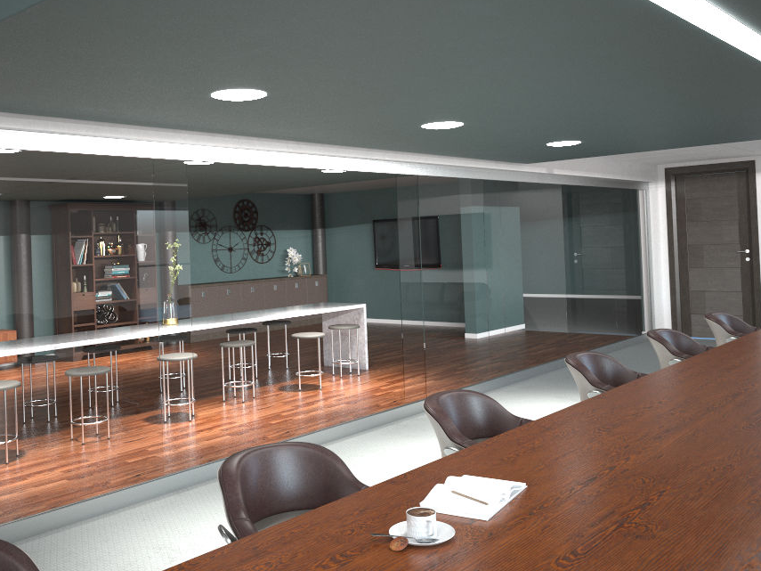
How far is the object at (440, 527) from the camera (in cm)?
175.3
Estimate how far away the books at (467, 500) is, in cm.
200.3
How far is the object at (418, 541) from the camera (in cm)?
171.7
